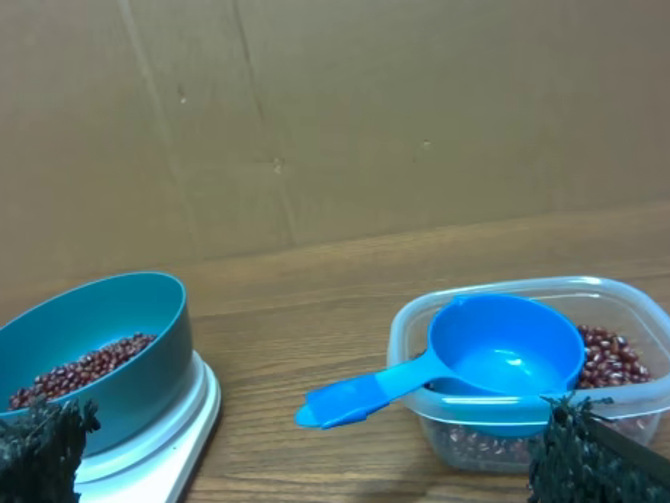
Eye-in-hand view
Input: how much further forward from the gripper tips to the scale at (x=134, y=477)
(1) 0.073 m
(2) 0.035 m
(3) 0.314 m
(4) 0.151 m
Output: (4) 0.151 m
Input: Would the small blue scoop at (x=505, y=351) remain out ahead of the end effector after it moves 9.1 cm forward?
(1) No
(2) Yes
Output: (2) Yes
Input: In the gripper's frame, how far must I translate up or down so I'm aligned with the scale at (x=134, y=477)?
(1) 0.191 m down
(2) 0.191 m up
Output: (1) 0.191 m down
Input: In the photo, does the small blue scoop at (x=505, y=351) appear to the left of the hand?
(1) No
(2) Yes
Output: (1) No
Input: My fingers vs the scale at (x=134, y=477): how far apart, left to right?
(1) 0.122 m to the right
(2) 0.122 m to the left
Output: (2) 0.122 m to the left
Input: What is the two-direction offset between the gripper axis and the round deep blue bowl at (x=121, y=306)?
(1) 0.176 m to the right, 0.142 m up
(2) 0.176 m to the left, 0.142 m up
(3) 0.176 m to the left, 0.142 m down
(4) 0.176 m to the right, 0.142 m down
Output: (3) 0.176 m to the left, 0.142 m down
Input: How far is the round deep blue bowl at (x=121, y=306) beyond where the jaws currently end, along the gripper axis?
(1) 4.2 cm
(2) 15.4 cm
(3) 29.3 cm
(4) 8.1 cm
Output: (3) 29.3 cm
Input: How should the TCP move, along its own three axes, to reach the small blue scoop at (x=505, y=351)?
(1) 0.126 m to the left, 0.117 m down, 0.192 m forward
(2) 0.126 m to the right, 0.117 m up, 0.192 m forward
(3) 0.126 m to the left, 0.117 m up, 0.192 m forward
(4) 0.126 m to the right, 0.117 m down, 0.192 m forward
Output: (4) 0.126 m to the right, 0.117 m down, 0.192 m forward
